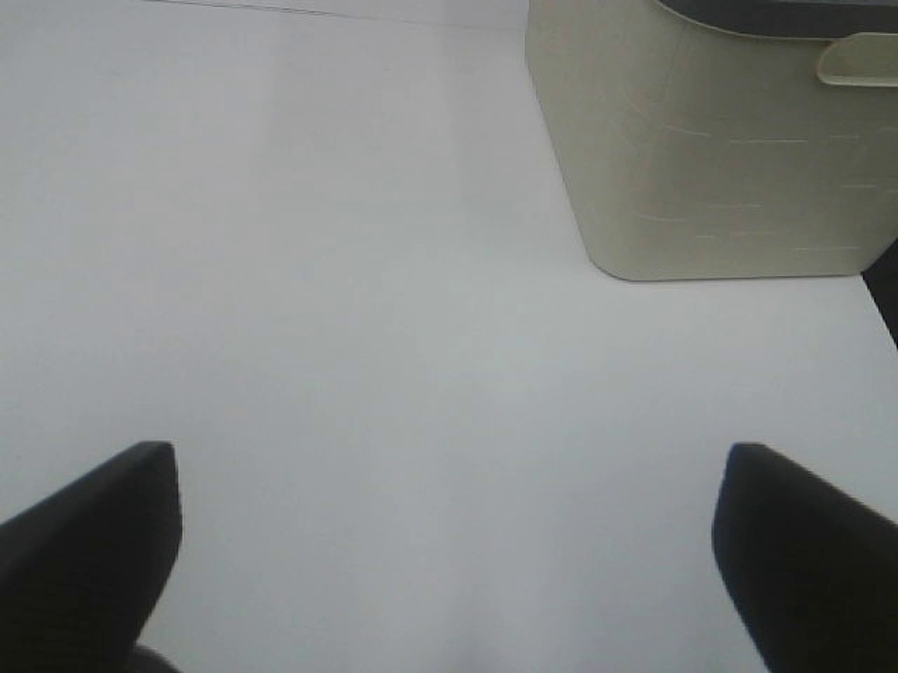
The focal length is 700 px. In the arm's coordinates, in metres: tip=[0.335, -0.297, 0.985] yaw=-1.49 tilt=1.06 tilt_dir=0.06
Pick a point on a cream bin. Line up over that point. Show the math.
Cream bin: at (730, 140)
Where the gripper would land: below the picture
Gap right in the picture ≈ 0.157 m
Gap up in the picture ≈ 0.253 m
Picture right, in the arm's axes = (cos(yaw), sin(yaw)) = (cos(-1.49), sin(-1.49)) = (0.081, -0.997)
Picture up, in the arm's axes = (-sin(yaw), cos(yaw)) = (0.997, 0.081)
Move = gap right × picture right + gap up × picture up = 0.157 × (0.081, -0.997) + 0.253 × (0.997, 0.081) = (0.265, -0.136) m
Target = tip + move = (0.335, -0.297) + (0.265, -0.136) = (0.600, -0.433) m
Distance to move = √(0.265² + (-0.136)²) = 0.298 m
Lined up to begin with (within 0.02 m)? 0.298 ≥ 0.02, so no
